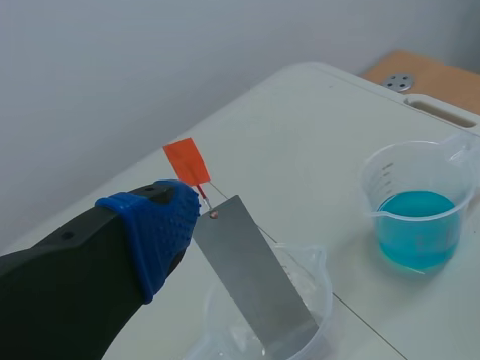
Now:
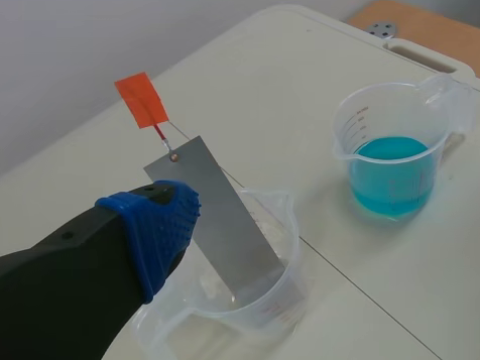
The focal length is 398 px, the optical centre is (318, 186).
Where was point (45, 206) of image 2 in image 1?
hidden
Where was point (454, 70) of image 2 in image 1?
[474, 124]
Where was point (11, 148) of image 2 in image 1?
[49, 197]
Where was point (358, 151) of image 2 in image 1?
[384, 206]
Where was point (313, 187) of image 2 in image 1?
[339, 239]
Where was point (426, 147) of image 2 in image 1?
[451, 203]
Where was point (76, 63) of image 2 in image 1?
[113, 117]
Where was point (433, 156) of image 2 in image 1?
[459, 212]
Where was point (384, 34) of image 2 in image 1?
[402, 85]
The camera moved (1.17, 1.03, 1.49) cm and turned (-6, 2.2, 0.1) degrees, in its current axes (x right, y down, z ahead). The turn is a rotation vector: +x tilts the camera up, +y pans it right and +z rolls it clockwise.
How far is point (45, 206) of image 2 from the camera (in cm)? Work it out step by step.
Match in image 1: hidden, so can't triangulate
Depth ≈ 43.7 cm
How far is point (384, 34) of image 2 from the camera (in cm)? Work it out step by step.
Match in image 1: (402, 85)
Lens distortion: small
Corrected for the turn = (402, 85) rotated by (6, -2.2, -0.1) degrees = (388, 40)
Shift in y = 40 - 34 = 6 px, too small to triangulate
Depth ≈ 92.0 cm
